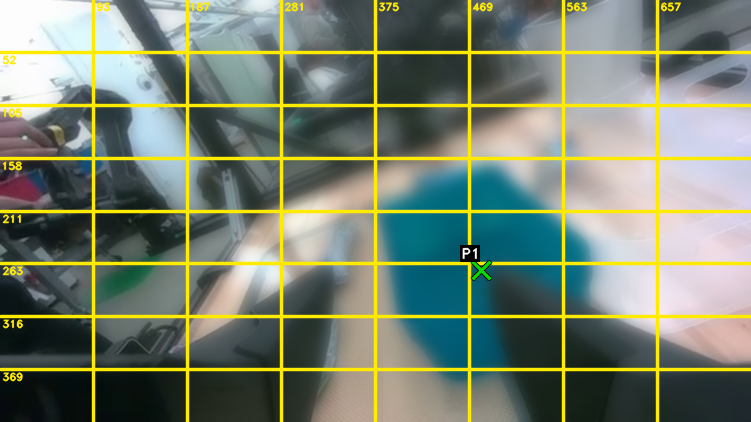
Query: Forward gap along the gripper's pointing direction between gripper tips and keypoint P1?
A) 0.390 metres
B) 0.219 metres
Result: B
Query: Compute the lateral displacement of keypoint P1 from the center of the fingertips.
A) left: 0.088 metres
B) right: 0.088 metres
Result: B
